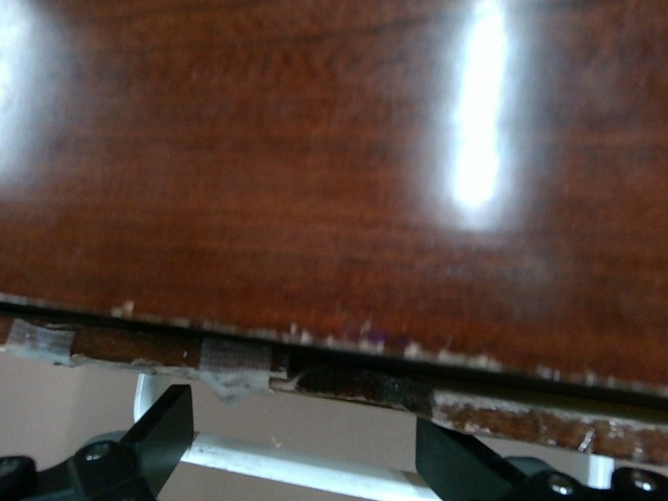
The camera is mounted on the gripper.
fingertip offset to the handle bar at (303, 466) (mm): 11 left / 74 down / 76 forward
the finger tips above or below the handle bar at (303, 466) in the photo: above
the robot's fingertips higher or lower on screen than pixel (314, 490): higher
